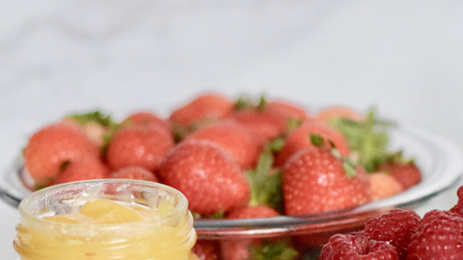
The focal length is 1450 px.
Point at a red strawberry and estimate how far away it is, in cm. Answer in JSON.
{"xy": [205, 177], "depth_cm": 54.2}
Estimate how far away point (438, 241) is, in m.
0.44
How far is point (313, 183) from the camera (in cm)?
55.2
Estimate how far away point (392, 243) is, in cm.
47.0
